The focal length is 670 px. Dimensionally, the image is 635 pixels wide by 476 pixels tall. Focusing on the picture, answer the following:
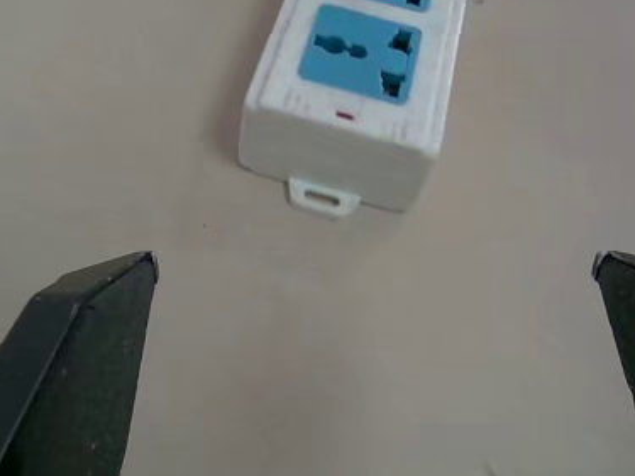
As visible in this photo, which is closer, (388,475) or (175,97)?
(388,475)

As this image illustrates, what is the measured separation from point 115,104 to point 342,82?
3.25 inches

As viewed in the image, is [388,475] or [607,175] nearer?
[388,475]

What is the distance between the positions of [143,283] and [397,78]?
0.127 meters

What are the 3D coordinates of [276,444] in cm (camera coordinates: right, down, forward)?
(-1.1, 5.4, 17.5)

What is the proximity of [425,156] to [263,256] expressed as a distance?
0.058 metres

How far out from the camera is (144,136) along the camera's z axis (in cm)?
22.2

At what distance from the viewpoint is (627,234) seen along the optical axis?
0.224m

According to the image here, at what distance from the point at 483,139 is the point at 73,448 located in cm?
19.7

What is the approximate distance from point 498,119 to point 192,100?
111mm

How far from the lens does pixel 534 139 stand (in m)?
0.241

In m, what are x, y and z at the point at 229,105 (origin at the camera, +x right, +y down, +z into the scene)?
(-0.031, -0.046, 0.232)

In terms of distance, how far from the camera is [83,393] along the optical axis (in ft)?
0.239

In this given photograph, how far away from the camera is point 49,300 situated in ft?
0.247

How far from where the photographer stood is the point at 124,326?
3.49 inches

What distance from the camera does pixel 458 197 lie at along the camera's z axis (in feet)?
0.737

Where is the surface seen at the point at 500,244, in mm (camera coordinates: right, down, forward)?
(59, 2, 217)

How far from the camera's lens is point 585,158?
0.784 ft

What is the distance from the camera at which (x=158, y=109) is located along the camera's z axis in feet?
0.749
